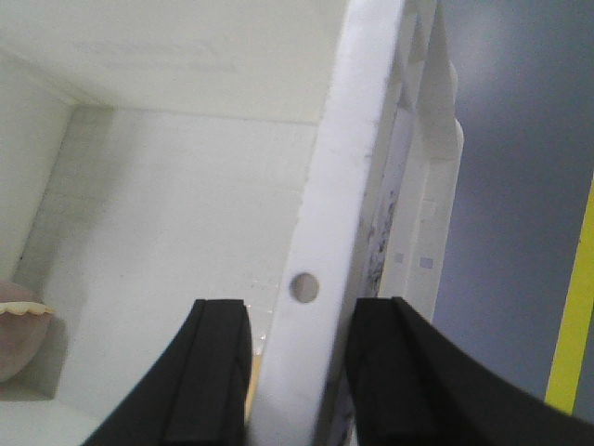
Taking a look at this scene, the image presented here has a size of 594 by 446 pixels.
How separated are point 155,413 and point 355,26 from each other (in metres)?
0.096

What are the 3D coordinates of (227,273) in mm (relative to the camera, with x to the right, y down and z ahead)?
(-54, 51, 354)

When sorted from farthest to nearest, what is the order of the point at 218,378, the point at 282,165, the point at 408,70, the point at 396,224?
the point at 282,165 > the point at 396,224 > the point at 408,70 > the point at 218,378

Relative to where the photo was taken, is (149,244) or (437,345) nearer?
(437,345)

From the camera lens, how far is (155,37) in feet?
1.016

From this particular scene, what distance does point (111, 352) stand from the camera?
1.187ft

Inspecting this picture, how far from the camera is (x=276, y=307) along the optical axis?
0.323 ft

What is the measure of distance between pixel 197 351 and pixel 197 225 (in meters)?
0.291

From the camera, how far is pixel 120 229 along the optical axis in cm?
39.5

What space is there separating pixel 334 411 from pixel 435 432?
0.035 metres

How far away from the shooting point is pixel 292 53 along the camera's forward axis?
284 mm

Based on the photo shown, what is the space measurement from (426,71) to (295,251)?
141 mm

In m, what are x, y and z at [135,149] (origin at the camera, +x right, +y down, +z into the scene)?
(-0.142, -0.052, 0.402)

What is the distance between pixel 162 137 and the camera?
39.2 centimetres

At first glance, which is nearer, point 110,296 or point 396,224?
point 396,224

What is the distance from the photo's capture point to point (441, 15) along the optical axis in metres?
0.179

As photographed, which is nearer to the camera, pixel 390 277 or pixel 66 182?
pixel 390 277

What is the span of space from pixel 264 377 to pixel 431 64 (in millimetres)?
160

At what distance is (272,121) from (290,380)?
27.5 cm

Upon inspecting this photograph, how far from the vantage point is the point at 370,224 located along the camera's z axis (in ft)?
0.375

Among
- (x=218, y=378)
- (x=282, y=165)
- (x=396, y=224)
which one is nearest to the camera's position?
(x=218, y=378)

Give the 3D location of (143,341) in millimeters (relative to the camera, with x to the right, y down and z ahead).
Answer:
(-120, 104, 357)

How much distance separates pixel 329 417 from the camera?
100 millimetres
